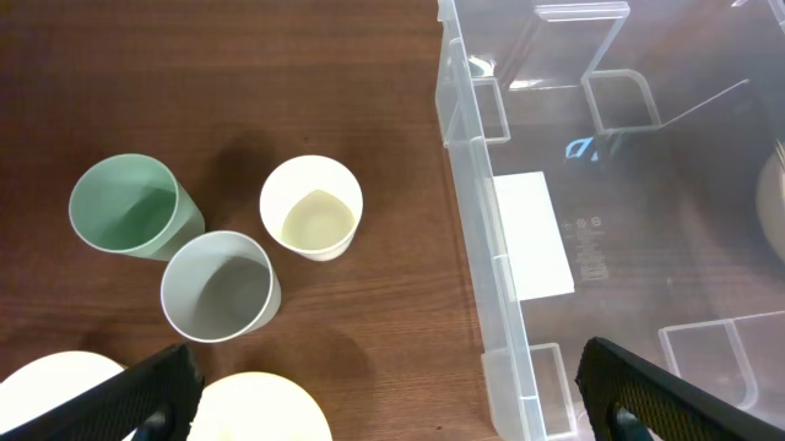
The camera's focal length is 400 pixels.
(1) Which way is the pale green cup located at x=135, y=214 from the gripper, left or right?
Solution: left
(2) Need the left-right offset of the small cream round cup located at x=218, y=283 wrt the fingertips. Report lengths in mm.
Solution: left: 152
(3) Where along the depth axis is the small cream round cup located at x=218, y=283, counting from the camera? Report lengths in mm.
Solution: 344
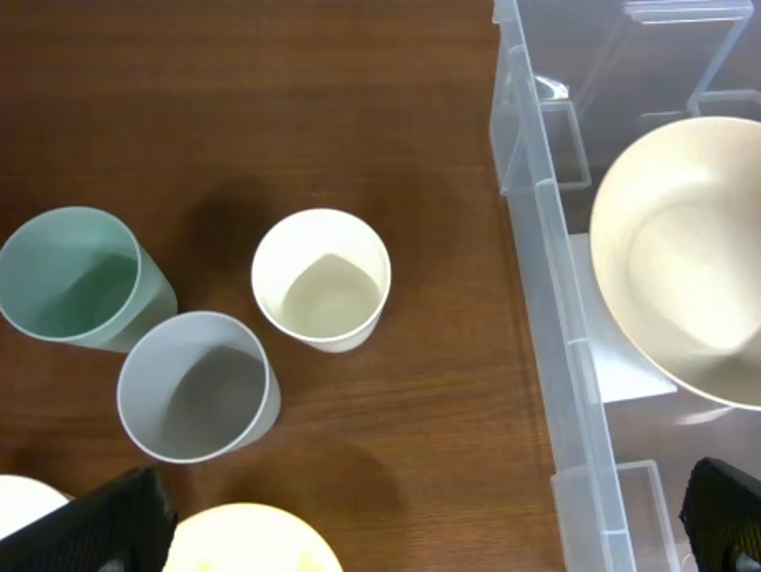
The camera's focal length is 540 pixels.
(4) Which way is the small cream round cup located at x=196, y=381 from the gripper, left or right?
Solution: left
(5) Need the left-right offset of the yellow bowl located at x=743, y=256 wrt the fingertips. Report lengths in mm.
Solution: right: 221
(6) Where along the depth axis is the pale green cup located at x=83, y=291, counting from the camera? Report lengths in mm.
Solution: 349
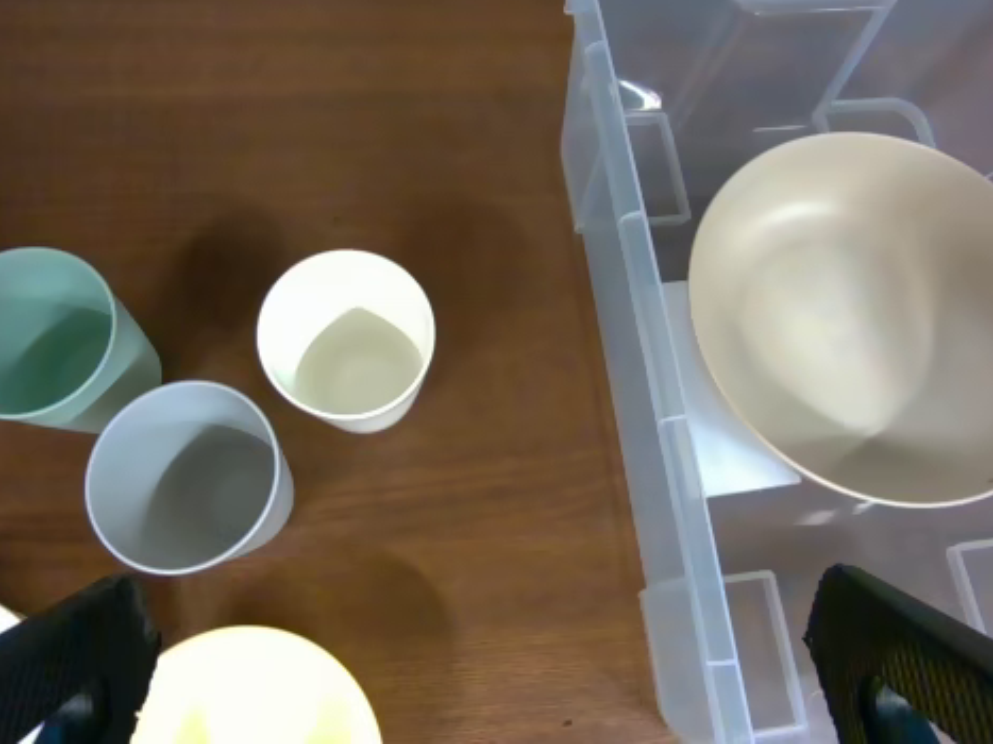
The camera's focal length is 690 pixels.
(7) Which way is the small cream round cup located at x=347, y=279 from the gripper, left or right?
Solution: left
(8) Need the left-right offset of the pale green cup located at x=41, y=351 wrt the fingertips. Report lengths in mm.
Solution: left: 229
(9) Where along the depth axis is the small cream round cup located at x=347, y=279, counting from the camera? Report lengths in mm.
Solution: 327
